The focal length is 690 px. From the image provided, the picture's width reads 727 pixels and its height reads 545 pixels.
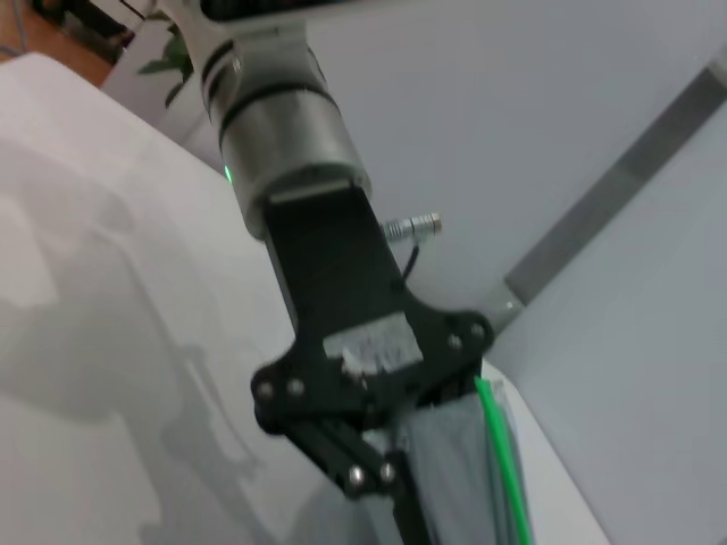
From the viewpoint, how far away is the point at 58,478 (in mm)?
239

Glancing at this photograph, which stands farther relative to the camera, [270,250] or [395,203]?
[395,203]

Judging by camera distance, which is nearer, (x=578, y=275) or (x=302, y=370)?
(x=302, y=370)

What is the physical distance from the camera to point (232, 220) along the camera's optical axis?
52.4 centimetres

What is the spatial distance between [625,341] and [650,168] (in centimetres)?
19.5

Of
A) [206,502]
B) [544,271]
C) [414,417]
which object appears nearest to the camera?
[414,417]

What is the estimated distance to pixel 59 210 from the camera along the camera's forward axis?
1.237ft

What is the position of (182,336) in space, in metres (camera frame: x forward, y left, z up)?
(0.357, 0.098, -0.032)

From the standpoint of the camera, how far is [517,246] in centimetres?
74.8

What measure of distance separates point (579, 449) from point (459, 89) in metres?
0.354

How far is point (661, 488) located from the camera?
1.823ft

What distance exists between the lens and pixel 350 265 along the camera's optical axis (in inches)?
8.81

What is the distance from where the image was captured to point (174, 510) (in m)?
0.261

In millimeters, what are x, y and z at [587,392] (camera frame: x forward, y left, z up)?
(658, -206, -113)

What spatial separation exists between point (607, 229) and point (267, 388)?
0.611 meters

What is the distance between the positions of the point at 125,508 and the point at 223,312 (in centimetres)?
16.8

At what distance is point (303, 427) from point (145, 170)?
13.66 inches

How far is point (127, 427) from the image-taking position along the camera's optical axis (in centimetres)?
28.0

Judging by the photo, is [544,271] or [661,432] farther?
[544,271]

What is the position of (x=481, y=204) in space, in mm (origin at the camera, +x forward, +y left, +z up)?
(717, -115, 72)

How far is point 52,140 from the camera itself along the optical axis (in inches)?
17.16

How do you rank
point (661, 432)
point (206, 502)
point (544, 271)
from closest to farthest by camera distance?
1. point (206, 502)
2. point (661, 432)
3. point (544, 271)

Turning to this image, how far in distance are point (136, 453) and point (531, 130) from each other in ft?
1.735
